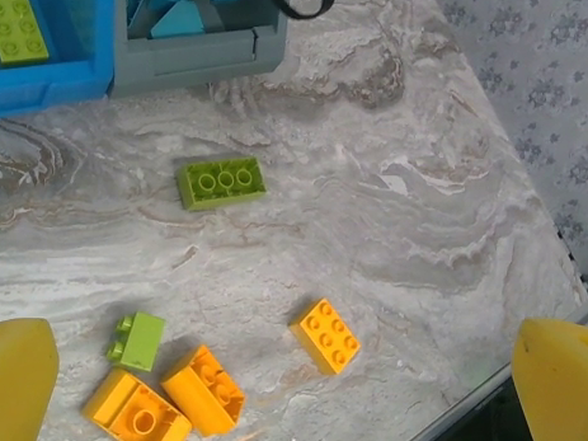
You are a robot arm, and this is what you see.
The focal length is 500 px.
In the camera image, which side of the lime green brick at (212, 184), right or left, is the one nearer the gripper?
right
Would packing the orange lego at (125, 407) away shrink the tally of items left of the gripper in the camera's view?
yes
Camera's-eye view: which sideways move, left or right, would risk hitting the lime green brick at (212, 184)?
left
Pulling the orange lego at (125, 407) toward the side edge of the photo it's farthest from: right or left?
right
